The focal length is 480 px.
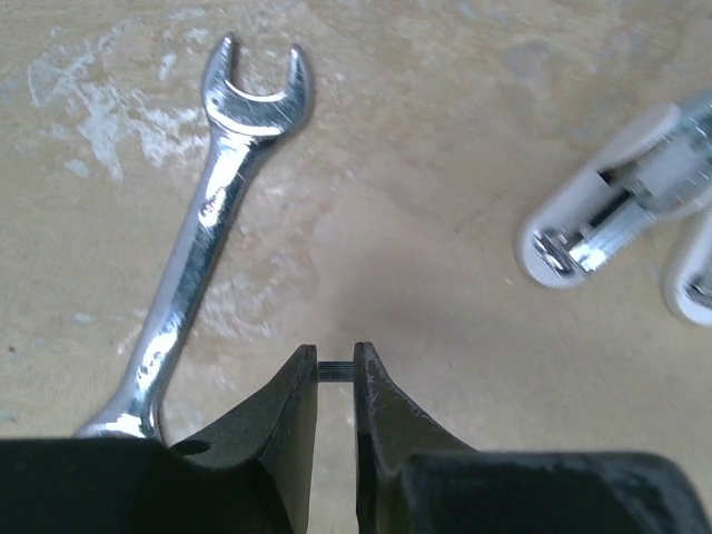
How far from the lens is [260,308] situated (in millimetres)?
171

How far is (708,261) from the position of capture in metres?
0.161

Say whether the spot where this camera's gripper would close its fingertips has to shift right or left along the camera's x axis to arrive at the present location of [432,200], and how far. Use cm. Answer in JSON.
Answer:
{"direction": "right", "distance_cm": 3.2}

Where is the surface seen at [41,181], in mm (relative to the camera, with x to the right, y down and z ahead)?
(-107, -29, 164)

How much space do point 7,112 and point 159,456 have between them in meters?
0.173

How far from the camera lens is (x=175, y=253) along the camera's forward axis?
167 mm

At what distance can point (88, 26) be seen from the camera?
0.511ft

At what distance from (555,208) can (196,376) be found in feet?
0.460

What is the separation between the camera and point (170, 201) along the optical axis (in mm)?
165

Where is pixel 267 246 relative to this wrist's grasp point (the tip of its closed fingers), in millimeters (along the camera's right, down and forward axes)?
(-25, -34, 20)

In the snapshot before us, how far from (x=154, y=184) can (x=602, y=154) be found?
6.00 inches

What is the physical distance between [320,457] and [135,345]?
0.080 m

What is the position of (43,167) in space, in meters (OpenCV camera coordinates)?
(-0.106, -0.034, 0.163)

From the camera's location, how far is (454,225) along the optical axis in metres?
0.167

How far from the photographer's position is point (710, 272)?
0.161m

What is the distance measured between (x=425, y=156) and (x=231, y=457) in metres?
0.124

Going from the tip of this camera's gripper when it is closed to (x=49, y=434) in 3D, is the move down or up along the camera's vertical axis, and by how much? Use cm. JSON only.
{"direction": "down", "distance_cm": 3.6}

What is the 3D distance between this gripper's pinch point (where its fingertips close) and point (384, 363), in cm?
3.2

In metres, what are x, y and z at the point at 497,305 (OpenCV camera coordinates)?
(0.051, 0.014, 0.172)

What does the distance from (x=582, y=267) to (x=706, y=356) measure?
67 millimetres

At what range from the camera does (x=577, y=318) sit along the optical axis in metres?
0.173

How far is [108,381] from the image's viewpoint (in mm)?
175
